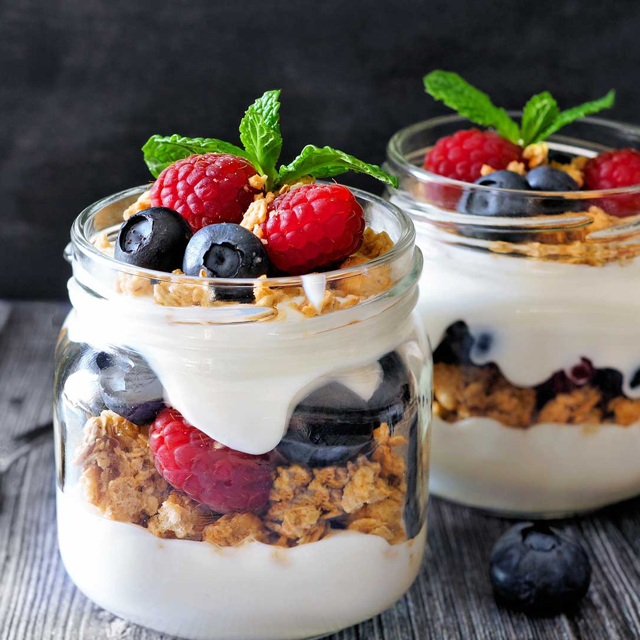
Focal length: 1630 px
Are the camera and the parfait dessert at 550,301 separated by more than 20 cm?
Answer: yes
Are the camera and the spot at 188,540 separated by more than 30 cm?
Answer: yes
Are the camera and the glass mason jar at 253,402 separated by more than 90 cm?
Answer: no
Are the camera and the spot at 89,406 separated by more than 20 cm?
Answer: yes
Are the camera and the spot at 273,370 separated by more than 30 cm?
Answer: yes
Are the camera and the spot at 216,275 separated by more than 60 cm?
Answer: no
Could you tell me how far apart the parfait dessert at 550,301 and the glass mason jar at 253,402 really are in cm?
Answer: 9.7
